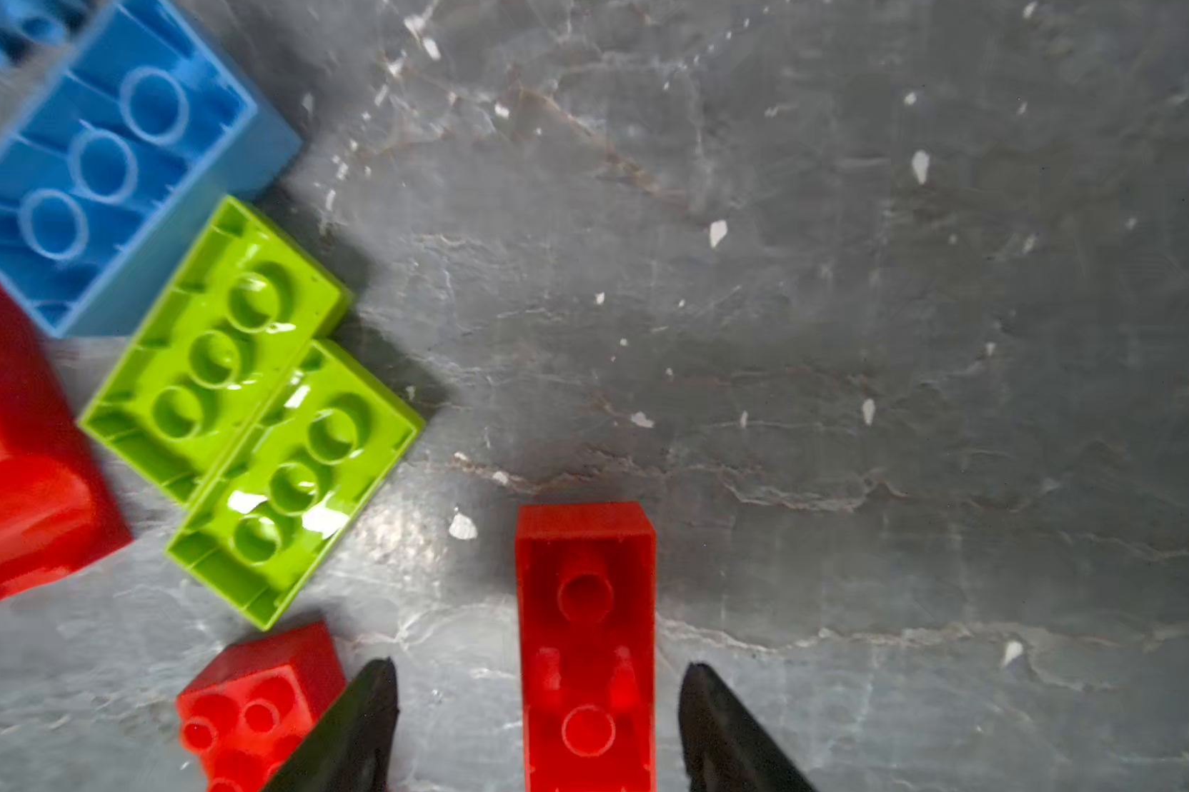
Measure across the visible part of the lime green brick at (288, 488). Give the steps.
Real span ≈ 6.6 cm
Opposite edges: (213, 588), (373, 377)
Span in pixels = sqrt((373 - 213)^2 + (588 - 377)^2) = 265 px
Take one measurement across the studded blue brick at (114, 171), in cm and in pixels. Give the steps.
Real span ≈ 6.5 cm
Opposite edges: (6, 289), (224, 53)
Span in pixels = sqrt((224 - 6)^2 + (289 - 53)^2) = 321 px
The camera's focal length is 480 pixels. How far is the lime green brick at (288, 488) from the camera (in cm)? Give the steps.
Depth = focal length * real span / span in pixels = 480 * 6.6 / 265 = 12.0 cm
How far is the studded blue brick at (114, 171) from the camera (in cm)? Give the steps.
Depth = focal length * real span / span in pixels = 480 * 6.5 / 321 = 9.7 cm
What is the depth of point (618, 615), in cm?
11.2
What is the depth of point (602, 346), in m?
0.124
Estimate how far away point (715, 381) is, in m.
0.125
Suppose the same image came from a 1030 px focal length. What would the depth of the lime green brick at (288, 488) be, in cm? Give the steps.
Depth = focal length * real span / span in pixels = 1030 * 6.6 / 265 = 25.7 cm
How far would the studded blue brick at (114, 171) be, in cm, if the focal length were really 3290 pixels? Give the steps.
Depth = focal length * real span / span in pixels = 3290 * 6.5 / 321 = 66.6 cm
